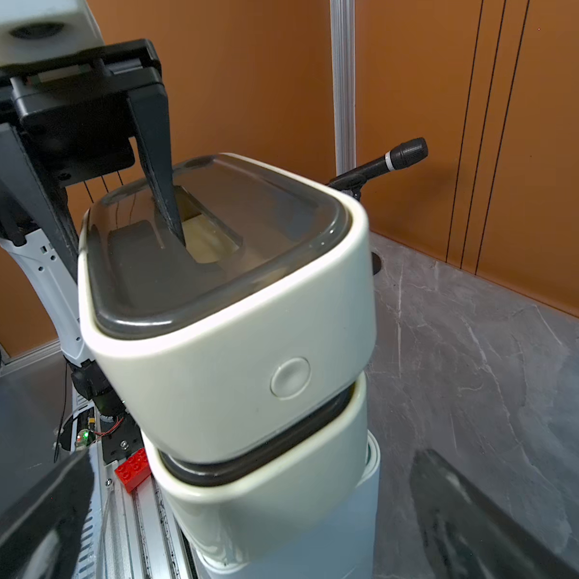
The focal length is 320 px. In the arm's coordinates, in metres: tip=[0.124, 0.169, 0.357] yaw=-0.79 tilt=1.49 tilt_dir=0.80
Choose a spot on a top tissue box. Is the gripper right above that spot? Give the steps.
Top tissue box: pixel (225, 361)
Going straight down, the gripper lands: below the picture
Gap right in the picture ≈ -0.006 m
Gap up in the picture ≈ 0.020 m
Picture right, in the arm's axes = (cos(yaw), sin(yaw)) = (cos(-0.79), sin(-0.79)) = (0.704, -0.710)
Picture up, in the arm's axes = (-sin(yaw), cos(yaw)) = (0.710, 0.704)
Move = gap right × picture right + gap up × picture up = -0.006 × (0.704, -0.710) + 0.020 × (0.710, 0.704) = (0.010, 0.018) m
New position = tip + move = (0.124, 0.169) + (0.010, 0.018) = (0.134, 0.187) m
Length of the move = √(0.010² + 0.018²) = 0.021 m
Lined up (within 0.02 m)? 0.021 ≥ 0.02, so no
